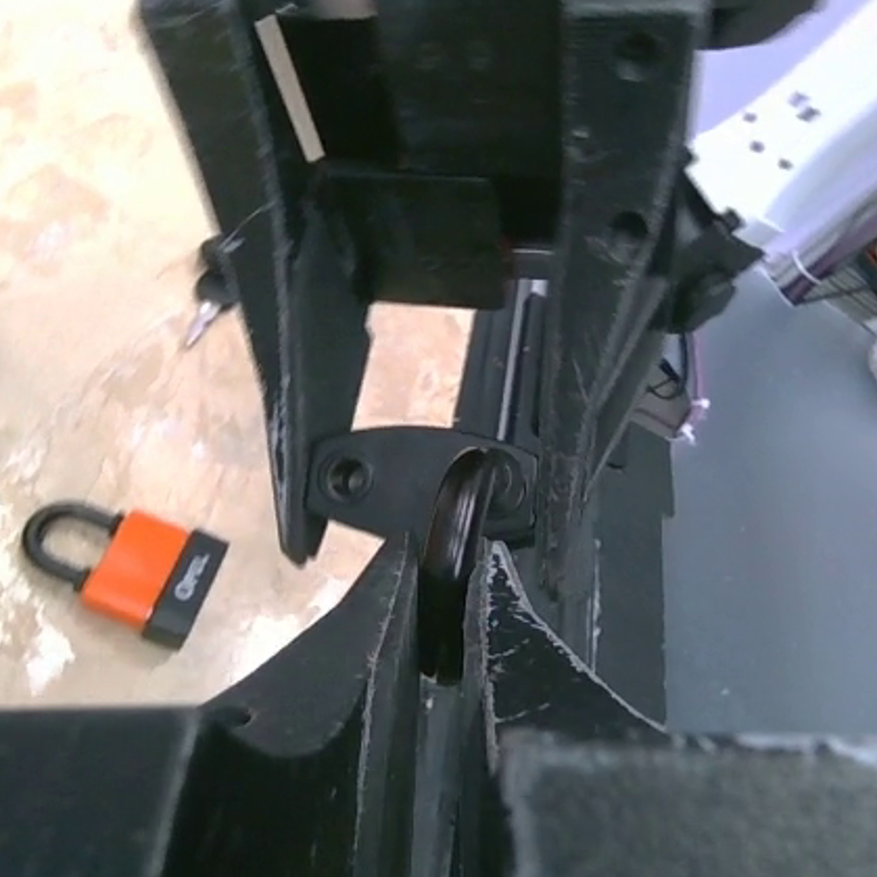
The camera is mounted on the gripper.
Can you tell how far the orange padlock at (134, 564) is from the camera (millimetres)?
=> Roughly 307 millimetres from the viewpoint.
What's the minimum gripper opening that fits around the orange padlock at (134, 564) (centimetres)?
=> That'd be about 4.1 centimetres.
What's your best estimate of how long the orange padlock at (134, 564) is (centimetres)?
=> 7.2 centimetres.
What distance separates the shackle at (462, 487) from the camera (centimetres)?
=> It's roughly 15.0 centimetres from the lens.
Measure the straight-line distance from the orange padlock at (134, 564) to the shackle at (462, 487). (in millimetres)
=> Close to 209 millimetres.
